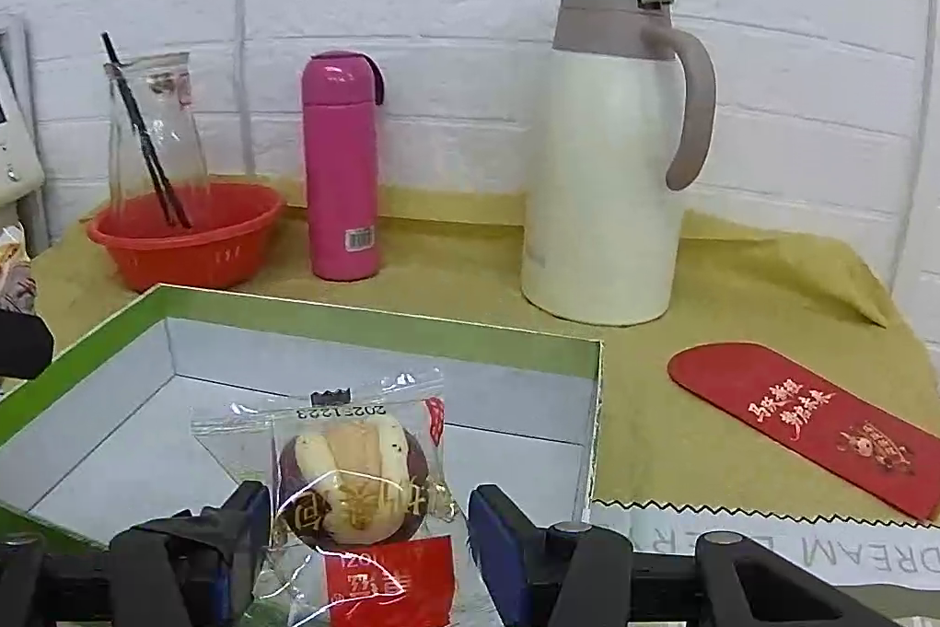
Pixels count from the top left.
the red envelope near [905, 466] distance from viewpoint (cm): 32.7
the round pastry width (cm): 3.0
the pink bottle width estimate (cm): 6.2
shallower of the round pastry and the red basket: round pastry
